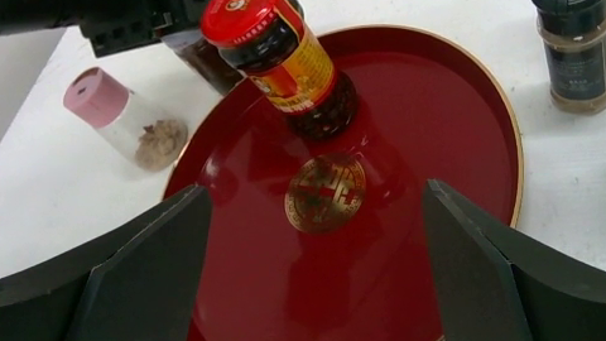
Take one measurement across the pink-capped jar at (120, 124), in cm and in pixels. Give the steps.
Real span ≈ 5.2 cm
Endpoints: (109, 143), (139, 96)
Span in the image = √((139 - 109)² + (143 - 96)²) = 56 px
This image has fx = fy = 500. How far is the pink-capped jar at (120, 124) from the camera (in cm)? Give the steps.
Distance = focal length · real span / span in the image = 500 · 5.2 / 56 = 46.4 cm
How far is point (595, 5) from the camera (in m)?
0.26
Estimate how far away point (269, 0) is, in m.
0.32
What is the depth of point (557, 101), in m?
0.34
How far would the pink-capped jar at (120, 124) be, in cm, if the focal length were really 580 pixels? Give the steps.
Distance = focal length · real span / span in the image = 580 · 5.2 / 56 = 53.9 cm
